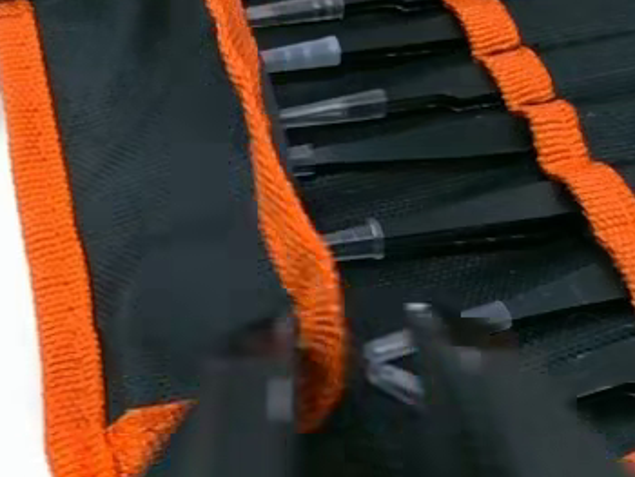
Input: Tell me how far into the scene pixel column 341, row 243 sits, measured from the camera. A rough figure will do. Write numbers in words.
Output: Five inches
Input: i need the depth for pixel column 122, row 253
A rough figure will do. Write numbers in words.
Output: Five inches
Input: How far back from the lens is pixel column 300, row 242? A rough figure will do. Write numbers in words.
Output: Four inches
Input: Pixel column 156, row 193 or pixel column 583, row 439: which one is farther away from the camera?
Output: Pixel column 156, row 193
Input: Please give distance of pixel column 583, row 439 from pixel column 122, row 253. A rough figure will do. Write numbers in words.
Output: Three inches
